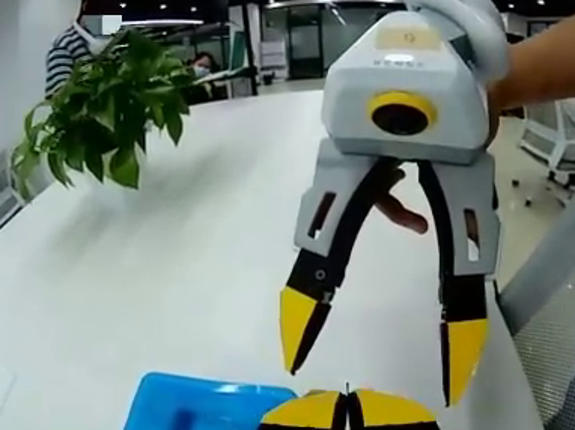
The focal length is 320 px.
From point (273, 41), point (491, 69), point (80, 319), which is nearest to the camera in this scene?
point (491, 69)

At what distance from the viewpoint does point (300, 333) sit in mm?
161

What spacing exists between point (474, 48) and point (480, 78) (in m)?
0.019

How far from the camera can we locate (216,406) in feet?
0.681

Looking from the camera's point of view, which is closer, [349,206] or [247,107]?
[349,206]

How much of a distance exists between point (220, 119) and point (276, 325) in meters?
1.042

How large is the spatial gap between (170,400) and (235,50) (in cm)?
187.3

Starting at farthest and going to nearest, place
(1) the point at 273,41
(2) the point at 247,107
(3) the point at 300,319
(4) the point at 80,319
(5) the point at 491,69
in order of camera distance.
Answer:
(1) the point at 273,41
(2) the point at 247,107
(4) the point at 80,319
(3) the point at 300,319
(5) the point at 491,69

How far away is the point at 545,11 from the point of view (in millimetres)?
3502

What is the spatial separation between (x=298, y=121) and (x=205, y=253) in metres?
0.701

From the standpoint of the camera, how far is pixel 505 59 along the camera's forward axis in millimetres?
96

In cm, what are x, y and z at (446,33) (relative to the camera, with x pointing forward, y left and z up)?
(10.4, -6.1, 7.8)

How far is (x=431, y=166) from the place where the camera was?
5.91 inches

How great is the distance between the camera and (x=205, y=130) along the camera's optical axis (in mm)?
1069

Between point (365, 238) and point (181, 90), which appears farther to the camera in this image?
point (181, 90)

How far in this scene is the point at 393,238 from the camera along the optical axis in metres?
0.397

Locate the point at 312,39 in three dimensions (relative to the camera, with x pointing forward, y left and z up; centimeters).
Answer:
(539.9, -33.2, 334.4)

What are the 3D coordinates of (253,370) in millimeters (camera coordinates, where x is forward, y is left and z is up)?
(257, 34, -135)

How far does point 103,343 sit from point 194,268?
15.5 cm

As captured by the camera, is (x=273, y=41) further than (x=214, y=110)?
Yes

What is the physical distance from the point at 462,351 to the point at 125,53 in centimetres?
64.0

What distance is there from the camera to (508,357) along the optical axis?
8.42 inches

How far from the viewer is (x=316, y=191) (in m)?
0.175
